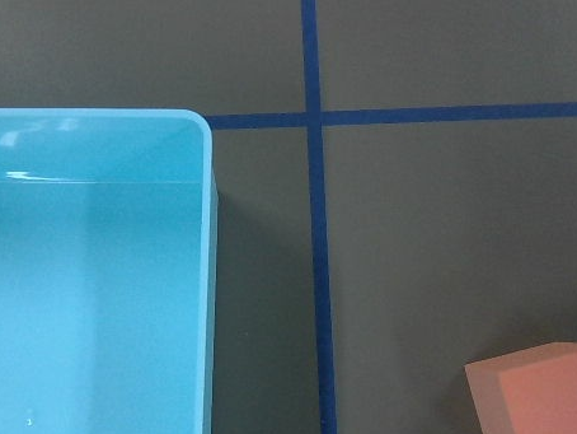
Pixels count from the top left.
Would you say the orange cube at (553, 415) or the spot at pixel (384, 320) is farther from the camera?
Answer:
The spot at pixel (384, 320)
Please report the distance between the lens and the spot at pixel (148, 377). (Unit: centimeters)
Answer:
35.8cm
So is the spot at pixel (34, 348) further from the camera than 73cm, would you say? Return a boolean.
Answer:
False
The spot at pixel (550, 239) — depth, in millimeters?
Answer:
381mm
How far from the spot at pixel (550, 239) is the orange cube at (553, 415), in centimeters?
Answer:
12.3cm
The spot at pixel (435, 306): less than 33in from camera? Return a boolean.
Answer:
True
